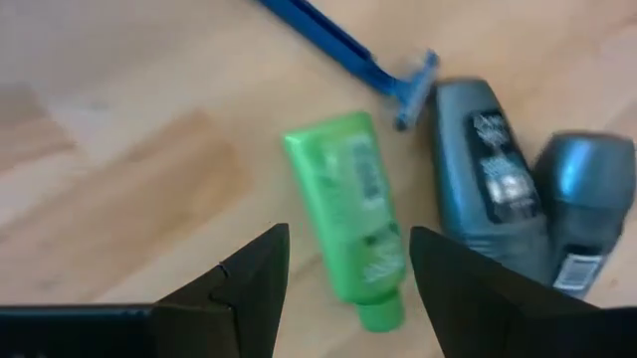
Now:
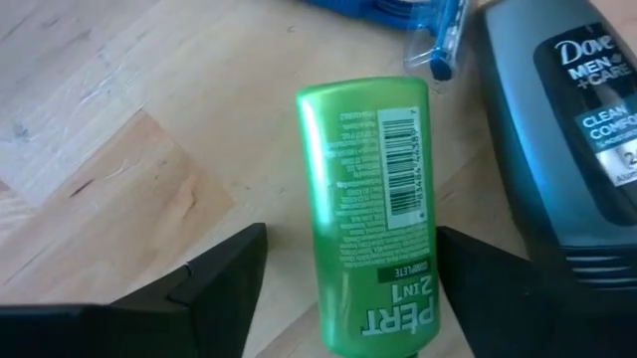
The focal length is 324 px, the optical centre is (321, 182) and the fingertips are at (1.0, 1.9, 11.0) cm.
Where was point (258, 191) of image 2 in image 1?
[273, 177]
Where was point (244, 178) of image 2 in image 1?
[265, 166]
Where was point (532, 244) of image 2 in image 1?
[448, 230]
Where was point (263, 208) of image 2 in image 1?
[277, 190]
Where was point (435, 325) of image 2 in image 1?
[404, 268]
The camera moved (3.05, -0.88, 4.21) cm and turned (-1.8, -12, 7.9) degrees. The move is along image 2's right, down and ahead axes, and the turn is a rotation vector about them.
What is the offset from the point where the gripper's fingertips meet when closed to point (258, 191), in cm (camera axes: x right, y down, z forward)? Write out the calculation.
Match in image 1: (273, 177)
Lens distortion: small
Corrected for the turn = (273, 177) rotated by (1.8, 12, -7.9) degrees = (340, 169)
Shift in x = 340 - 258 = 82 px
Pixels from centre = 340 - 321 = 19 px
Depth = (focal length * move right - pixels from centre * move ahead) / shift = (324 * 3.05 - 19 * 4.21) / 82 = (988.2 - 79.99) / 82 = 908.21 / 82 = 11.1 cm
Right of the camera = (x - centre x) * depth / focal length = (258 - 321) * 11.1 / 324 = -2.2 cm
Down from the camera = (y - centre y) * depth / focal length = (191 - 182) * 11.1 / 324 = 0.3 cm
From the fingertips = (right, down, depth) - fingertips = (-2.2, 0.3, 11.1) - (1.0, 1.9, 11.0) = (-3.2, -1.6, 0.1) cm
Between the fingers? maybe
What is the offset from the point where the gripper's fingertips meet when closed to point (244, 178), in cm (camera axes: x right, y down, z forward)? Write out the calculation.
Match in image 1: (265, 166)
Lens distortion: small
Corrected for the turn = (265, 166) rotated by (1.8, 12, -7.9) degrees = (331, 159)
Shift in x = 331 - 244 = 87 px
Pixels from centre = 331 - 321 = 10 px
Depth = (focal length * move right - pixels from centre * move ahead) / shift = (324 * 3.05 - 10 * 4.21) / 87 = (988.2 - 42.1) / 87 = 946.1 / 87 = 10.9 cm
Right of the camera = (x - centre x) * depth / focal length = (244 - 321) * 10.9 / 324 = -2.6 cm
Down from the camera = (y - centre y) * depth / focal length = (178 - 182) * 10.9 / 324 = -0.1 cm
From the fingertips = (right, down, depth) - fingertips = (-2.6, -0.1, 10.9) - (1.0, 1.9, 11.0) = (-3.6, -2.0, -0.1) cm
Between the fingers? no
